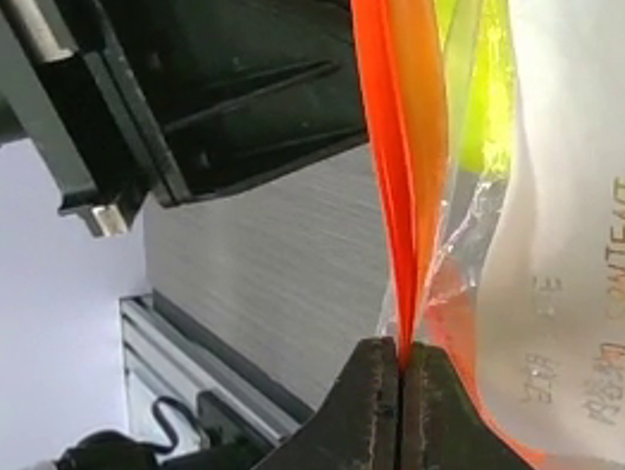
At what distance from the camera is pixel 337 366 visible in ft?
1.823

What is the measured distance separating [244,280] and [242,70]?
0.426 meters

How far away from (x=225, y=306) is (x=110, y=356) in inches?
10.96

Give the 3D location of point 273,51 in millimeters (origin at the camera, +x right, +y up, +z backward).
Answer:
(-10, 47, -242)

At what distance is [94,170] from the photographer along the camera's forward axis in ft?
0.785

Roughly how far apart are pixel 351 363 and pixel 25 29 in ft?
0.445

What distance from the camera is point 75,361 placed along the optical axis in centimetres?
92.5

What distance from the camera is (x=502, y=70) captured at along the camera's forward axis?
0.163 meters

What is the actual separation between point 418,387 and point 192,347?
2.222ft

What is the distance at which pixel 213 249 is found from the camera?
0.706m

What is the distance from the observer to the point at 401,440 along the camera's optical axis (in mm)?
103

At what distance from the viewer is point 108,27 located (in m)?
0.229

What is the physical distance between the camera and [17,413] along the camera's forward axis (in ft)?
2.993

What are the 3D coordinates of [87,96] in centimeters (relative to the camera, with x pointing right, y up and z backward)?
(-5.6, 3.5, -24.3)

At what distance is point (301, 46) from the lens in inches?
9.48

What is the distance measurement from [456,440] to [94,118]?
16.9cm

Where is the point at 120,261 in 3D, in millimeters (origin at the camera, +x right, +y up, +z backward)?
(-181, -25, -920)
